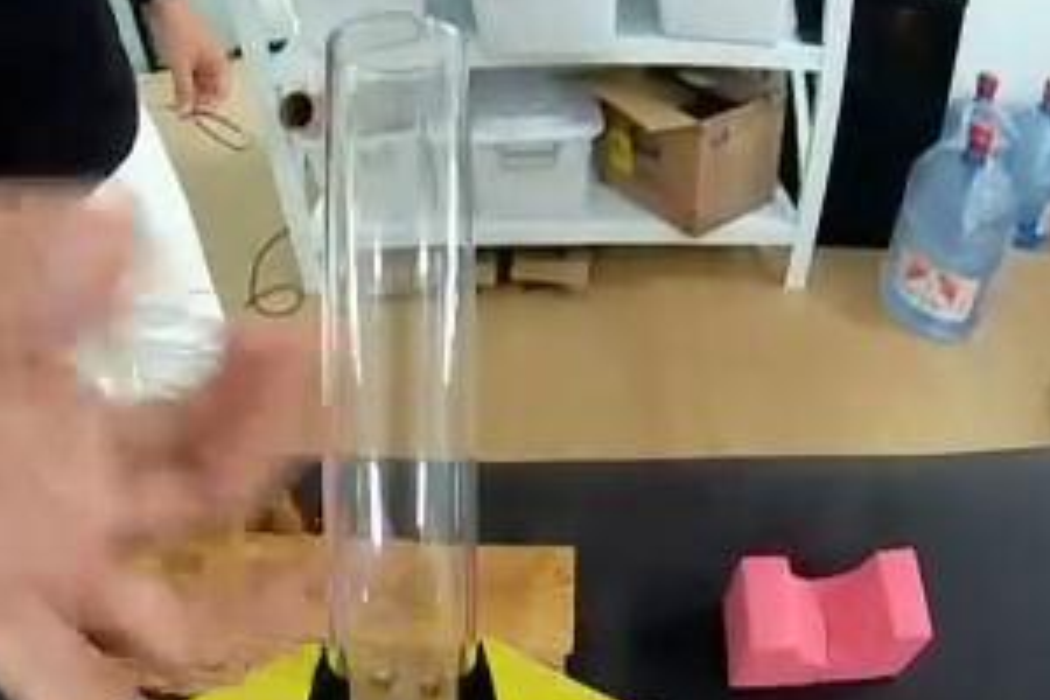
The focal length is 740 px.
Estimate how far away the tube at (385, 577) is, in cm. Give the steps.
True span ≈ 2.3 cm
Edge pixels: (330, 577), (474, 577)
Span in the image = 474 - 330 = 144 px
Distance = focal length * true span / span in the image = 740 * 2.3 / 144 = 11.8 cm
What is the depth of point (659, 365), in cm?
144.7
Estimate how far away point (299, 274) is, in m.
1.830
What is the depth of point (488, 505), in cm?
34.6
